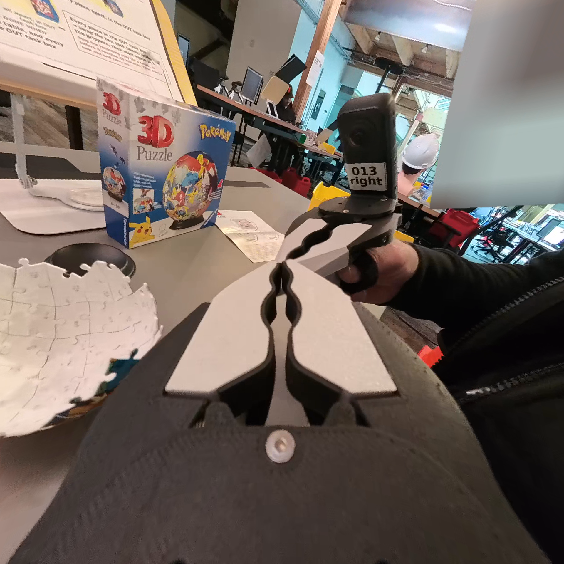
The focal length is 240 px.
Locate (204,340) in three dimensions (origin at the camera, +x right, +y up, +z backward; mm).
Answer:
(-26, -19, -78)

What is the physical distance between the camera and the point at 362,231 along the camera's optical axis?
18.9 cm

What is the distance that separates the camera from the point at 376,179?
22.6cm

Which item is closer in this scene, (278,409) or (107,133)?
(278,409)

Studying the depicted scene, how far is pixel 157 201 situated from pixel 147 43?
262 millimetres

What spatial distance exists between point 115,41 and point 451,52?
21.264 ft

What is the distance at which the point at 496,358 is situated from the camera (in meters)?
0.225

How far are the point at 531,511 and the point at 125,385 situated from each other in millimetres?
240

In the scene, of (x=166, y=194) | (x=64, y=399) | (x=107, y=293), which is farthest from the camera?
(x=166, y=194)

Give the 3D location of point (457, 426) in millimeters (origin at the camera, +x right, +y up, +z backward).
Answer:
(42, -34, -56)

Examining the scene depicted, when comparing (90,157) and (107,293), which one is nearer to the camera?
(107,293)

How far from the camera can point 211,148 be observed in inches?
14.92

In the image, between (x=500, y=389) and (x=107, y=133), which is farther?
(x=107, y=133)

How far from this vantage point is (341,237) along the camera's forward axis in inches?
7.30

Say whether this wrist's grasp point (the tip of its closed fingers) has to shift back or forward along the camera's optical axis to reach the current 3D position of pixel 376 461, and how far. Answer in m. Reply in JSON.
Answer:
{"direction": "back", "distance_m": 0.096}

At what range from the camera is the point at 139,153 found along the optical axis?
0.285 meters

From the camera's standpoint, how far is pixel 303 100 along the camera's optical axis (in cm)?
409.4

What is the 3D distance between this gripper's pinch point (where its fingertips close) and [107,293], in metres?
0.178

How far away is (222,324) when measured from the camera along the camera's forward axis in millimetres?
84

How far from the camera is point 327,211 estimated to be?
0.741 ft

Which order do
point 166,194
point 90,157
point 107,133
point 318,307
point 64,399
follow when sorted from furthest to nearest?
1. point 90,157
2. point 166,194
3. point 107,133
4. point 64,399
5. point 318,307

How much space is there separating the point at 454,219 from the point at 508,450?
2.522 meters

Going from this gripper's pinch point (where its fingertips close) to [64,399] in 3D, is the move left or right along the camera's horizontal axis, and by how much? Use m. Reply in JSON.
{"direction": "left", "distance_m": 0.166}

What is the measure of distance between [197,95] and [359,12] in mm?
3175

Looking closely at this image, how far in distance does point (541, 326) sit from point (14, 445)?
16.23 inches

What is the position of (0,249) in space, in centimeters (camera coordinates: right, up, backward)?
(-32.2, 3.7, -27.1)

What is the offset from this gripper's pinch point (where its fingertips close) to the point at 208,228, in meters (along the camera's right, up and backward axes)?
(-0.150, 0.098, -0.336)
